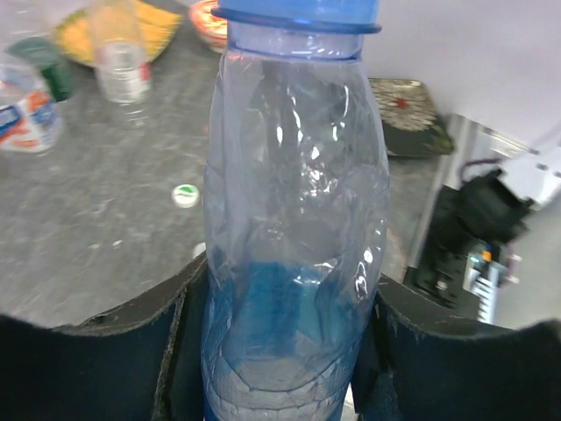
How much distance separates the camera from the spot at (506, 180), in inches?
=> 15.4
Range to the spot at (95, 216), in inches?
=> 17.5
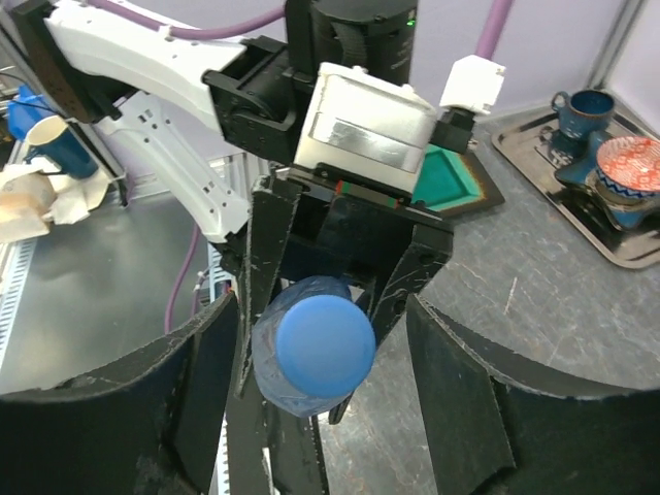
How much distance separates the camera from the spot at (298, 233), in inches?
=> 8.8
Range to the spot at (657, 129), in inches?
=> 29.5
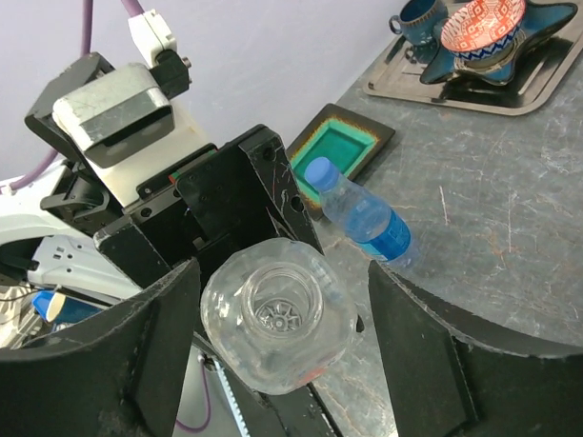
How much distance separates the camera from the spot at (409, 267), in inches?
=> 20.4
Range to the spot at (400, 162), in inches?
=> 24.3
